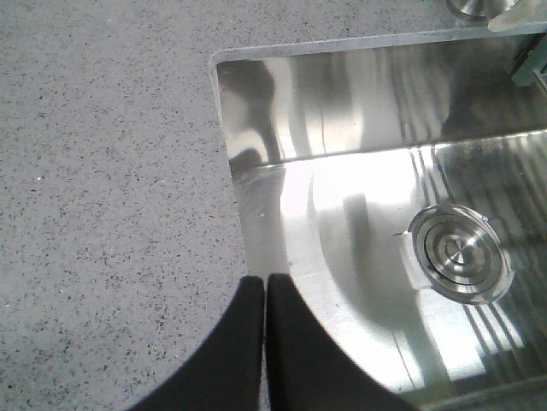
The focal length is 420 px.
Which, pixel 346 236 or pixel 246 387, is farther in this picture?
pixel 346 236

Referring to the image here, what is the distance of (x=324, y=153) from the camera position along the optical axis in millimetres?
576

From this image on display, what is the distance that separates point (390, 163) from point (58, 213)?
43.5cm

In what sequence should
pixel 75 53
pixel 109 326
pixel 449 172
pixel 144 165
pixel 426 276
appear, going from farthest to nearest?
pixel 449 172, pixel 426 276, pixel 75 53, pixel 144 165, pixel 109 326

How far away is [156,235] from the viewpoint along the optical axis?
306 mm

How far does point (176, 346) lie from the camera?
0.888 ft

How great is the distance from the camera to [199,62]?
0.393 metres

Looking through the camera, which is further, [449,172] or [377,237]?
[449,172]

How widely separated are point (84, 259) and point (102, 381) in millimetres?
81

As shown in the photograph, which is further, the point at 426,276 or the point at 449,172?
the point at 449,172

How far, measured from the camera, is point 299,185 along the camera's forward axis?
56.2cm

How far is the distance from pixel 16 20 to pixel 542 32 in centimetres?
55.0

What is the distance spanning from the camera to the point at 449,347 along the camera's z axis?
48.3cm

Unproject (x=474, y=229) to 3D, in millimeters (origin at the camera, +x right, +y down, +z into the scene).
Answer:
(277, 56, 557)

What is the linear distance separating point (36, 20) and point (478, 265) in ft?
1.852

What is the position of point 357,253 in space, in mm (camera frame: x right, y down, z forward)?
(117, 83, 525)

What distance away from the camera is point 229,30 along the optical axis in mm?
417

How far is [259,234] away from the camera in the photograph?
0.525 m

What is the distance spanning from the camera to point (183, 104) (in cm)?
36.7

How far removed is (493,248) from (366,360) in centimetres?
22.7

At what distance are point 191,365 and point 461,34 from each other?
476mm

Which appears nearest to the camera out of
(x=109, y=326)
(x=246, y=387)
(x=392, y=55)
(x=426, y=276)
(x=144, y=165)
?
(x=246, y=387)

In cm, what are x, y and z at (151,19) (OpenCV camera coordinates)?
(-11.0, -16.5, 41.5)
